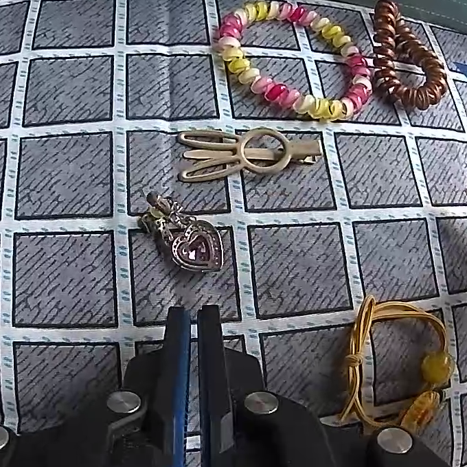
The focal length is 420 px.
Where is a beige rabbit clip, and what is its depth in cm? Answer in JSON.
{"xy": [218, 153], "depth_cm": 16.1}
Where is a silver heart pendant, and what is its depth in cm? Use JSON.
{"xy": [195, 249], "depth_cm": 14.7}
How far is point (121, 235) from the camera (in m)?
0.148
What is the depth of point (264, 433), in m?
0.067
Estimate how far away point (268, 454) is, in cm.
6.4
